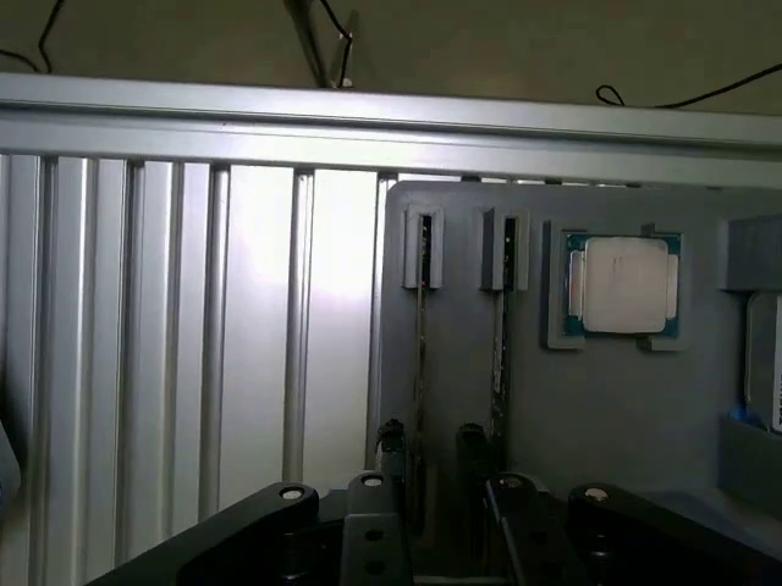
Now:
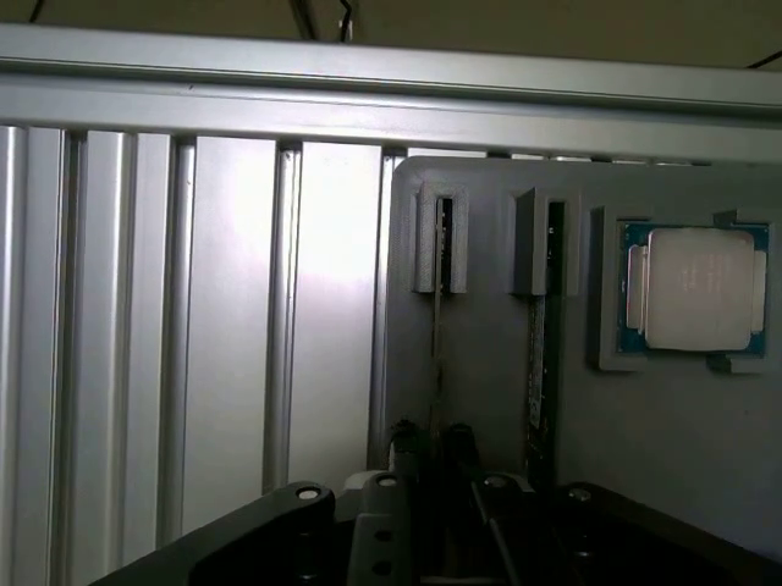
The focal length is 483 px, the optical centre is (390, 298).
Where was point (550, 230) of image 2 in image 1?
[507, 239]
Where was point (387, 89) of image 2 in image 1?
[382, 126]
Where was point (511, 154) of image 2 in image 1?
[481, 178]
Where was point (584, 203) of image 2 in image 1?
[535, 218]
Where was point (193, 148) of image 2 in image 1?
[227, 173]
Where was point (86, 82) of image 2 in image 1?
[142, 122]
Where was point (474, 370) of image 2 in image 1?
[451, 349]
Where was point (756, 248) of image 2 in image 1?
[670, 252]
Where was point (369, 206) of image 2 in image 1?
[368, 220]
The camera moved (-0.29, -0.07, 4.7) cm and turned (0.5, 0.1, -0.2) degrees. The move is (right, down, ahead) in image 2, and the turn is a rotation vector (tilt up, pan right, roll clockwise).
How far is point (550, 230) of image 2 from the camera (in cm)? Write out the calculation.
Same point in image 1: (507, 239)
Lens distortion: small
Corrected for the turn = (507, 239) rotated by (-0.5, -0.1, 0.2) degrees = (506, 244)
Parallax in x = 506 − 550 = -44 px
Pixels from centre = 506 − 390 = 116 px
Depth = (focal length × move right − pixels from centre × move ahead) / parallax = (483 × (-0.29) − 116 × 4.7) / (-44) = (-140.07 − 545.2) / (-44) = -685.27 / (-44) = 15.6 cm
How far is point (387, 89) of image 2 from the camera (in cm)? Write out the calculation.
Same point in image 1: (382, 126)
Lens distortion: small
Corrected for the turn = (382, 126) rotated by (-0.5, -0.1, 0.2) degrees = (382, 131)
Parallax in y = 131 − 89 = 42 px
Pixels from centre = 131 − 298 = -167 px
Depth = (focal length × move down − pixels from centre × move ahead) / parallax = (483 × (-0.07) − (-167) × 4.7) / 42 = (-33.81 − (-784.9)) / 42 = 751.09 / 42 = 17.9 cm
